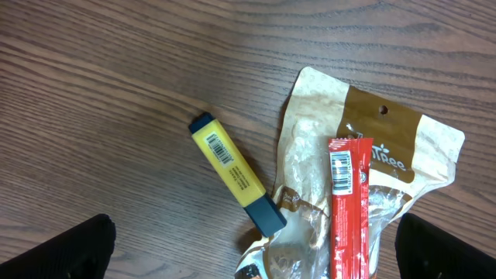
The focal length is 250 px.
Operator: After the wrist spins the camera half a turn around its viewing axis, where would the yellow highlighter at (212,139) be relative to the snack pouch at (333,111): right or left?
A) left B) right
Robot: B
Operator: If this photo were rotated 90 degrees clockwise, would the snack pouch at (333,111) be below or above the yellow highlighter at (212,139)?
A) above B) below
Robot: B
